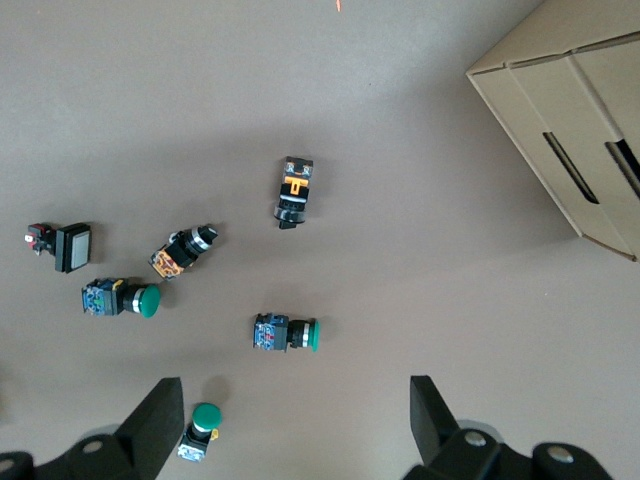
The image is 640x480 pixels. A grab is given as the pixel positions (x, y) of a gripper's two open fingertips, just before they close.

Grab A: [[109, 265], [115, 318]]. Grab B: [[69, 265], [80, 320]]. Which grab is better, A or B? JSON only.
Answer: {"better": "A", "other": "misses"}

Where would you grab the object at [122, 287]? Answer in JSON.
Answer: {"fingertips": [[124, 270], [127, 313]]}

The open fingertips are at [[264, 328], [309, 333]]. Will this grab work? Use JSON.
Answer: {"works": false, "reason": "too_narrow"}

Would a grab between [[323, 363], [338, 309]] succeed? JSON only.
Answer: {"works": false, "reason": "misses"}

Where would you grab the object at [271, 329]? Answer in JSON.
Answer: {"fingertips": [[278, 355], [289, 301]]}

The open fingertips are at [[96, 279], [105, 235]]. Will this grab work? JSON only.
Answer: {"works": false, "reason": "misses"}

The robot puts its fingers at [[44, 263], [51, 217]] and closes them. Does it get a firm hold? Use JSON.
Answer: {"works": true}

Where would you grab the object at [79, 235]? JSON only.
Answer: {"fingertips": [[59, 208], [67, 275]]}

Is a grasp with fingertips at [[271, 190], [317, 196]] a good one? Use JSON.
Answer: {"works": true}

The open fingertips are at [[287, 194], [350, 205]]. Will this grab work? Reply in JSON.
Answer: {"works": false, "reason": "finger_hits_object"}

